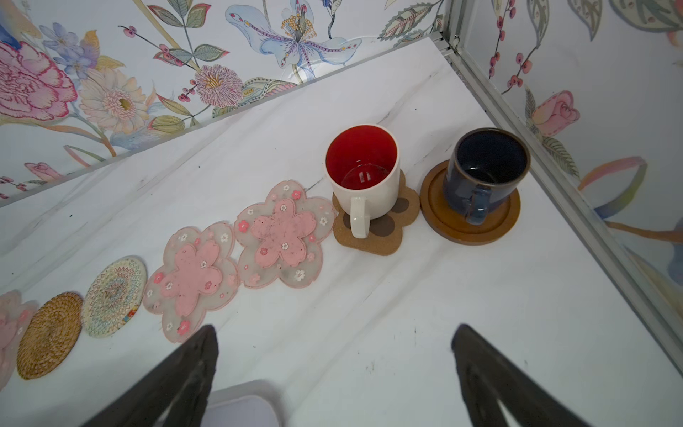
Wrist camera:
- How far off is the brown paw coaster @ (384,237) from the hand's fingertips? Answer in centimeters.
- about 21.6 cm
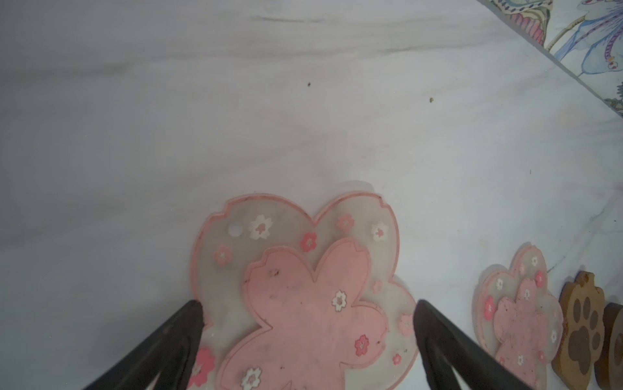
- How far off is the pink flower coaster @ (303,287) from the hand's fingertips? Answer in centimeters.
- about 2.6 cm
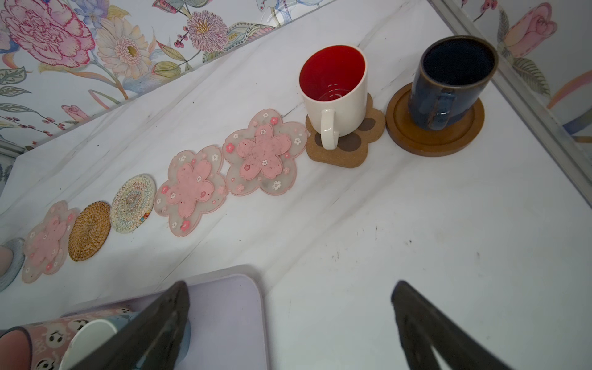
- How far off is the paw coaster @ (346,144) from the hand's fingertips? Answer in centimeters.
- about 23.9 cm
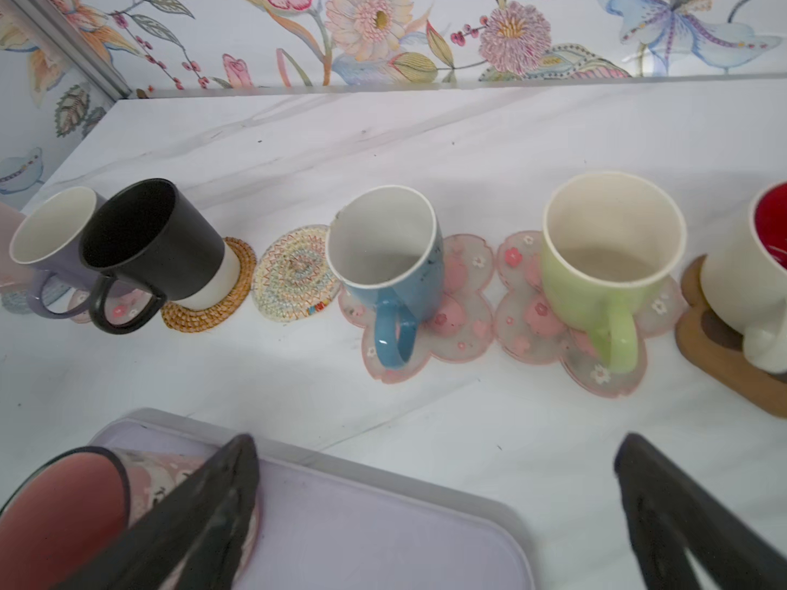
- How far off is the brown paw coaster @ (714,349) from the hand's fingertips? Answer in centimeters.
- about 27.6 cm
